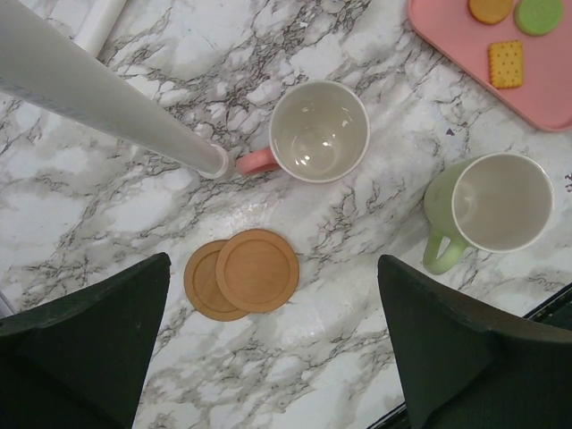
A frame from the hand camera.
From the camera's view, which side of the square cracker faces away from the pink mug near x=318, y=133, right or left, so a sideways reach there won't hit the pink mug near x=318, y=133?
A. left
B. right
B.
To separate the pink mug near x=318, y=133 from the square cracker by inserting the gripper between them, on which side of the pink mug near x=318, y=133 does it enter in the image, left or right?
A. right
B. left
A.
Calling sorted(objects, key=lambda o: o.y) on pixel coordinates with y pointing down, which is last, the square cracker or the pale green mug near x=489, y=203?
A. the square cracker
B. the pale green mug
B.
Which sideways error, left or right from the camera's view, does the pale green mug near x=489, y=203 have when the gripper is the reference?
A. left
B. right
B.
